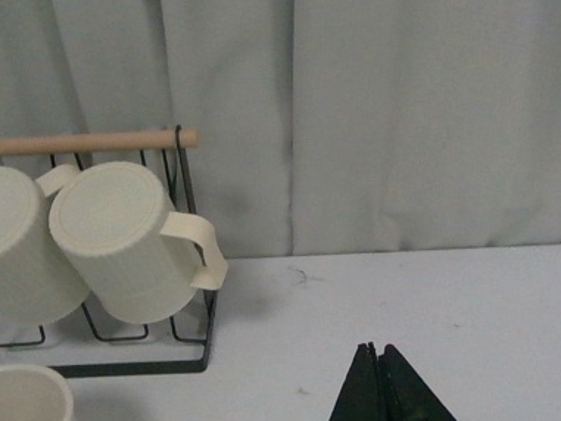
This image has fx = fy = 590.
**What's the depth of point 276,277 in this frame in cm?**
56.6

**So is point 267,256 further from the camera than 40 cm, would you say?**
Yes.

**Work out how far point 184,259 is from the camera's viewpoint. (in cm)**
40.8

**Depth reading at point 150,376 in cm?**
46.3

**what's the real distance point 237,56 to point 549,392
(in cm)**
34.7

